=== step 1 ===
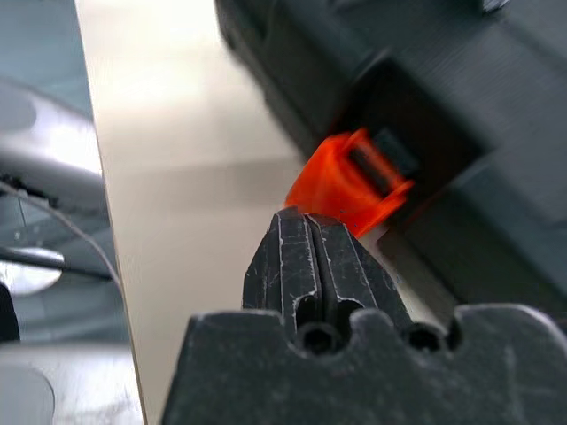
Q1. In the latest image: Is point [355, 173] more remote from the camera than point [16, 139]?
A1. No

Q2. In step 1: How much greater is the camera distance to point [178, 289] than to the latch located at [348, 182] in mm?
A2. About 20mm

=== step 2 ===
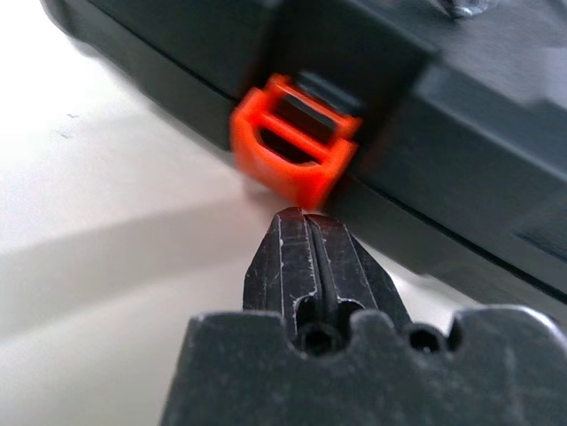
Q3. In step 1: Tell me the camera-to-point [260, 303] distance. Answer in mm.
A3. About 63mm

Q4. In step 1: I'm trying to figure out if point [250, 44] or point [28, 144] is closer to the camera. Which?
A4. Point [250, 44]

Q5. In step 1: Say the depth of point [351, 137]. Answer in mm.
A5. About 104mm

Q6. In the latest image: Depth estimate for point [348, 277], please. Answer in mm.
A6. About 66mm

